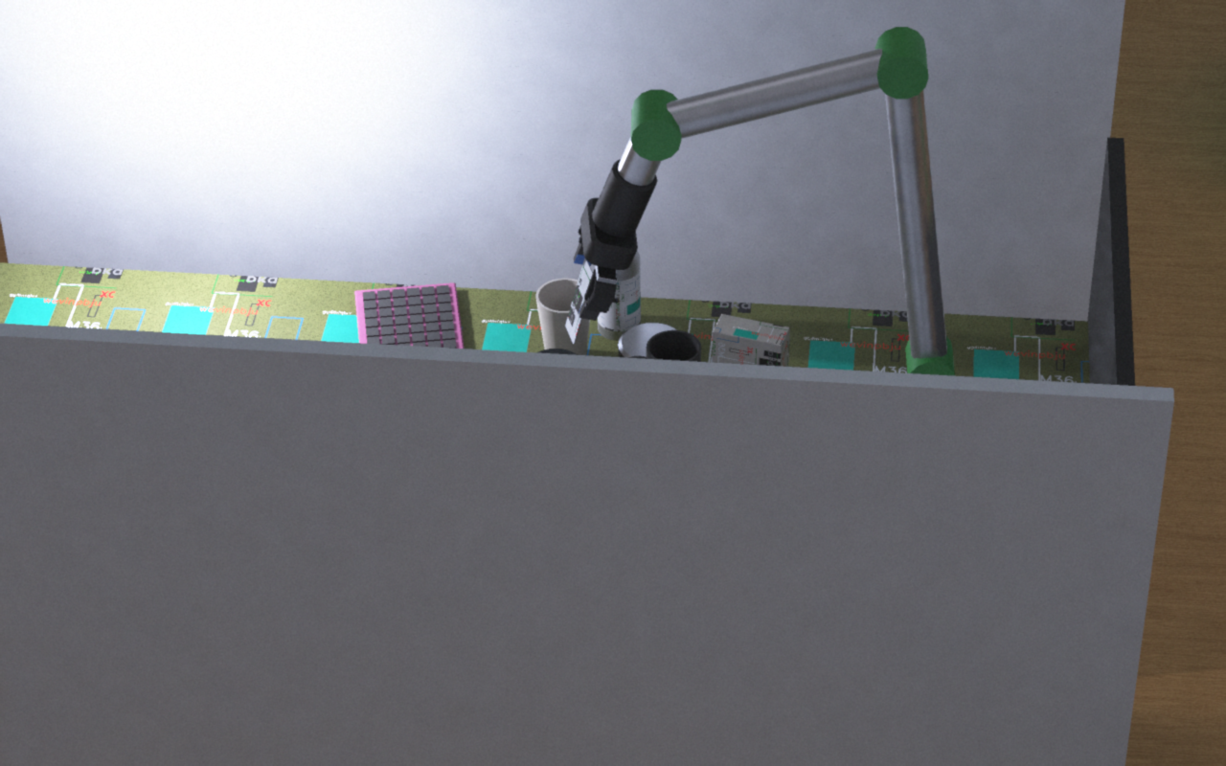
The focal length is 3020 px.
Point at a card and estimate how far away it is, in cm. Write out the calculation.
Pixel: (578, 301)
Edge pixels: (570, 334), (589, 266)
Apparent size = √((589 - 570)² + (334 - 266)²) = 71 px
True size ≈ 8.3 cm
Depth = focal length · true size / apparent size = 3020 · 8.3 / 71 = 353.0 cm
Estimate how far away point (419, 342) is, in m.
3.80
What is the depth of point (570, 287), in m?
3.76
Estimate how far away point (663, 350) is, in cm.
366.6
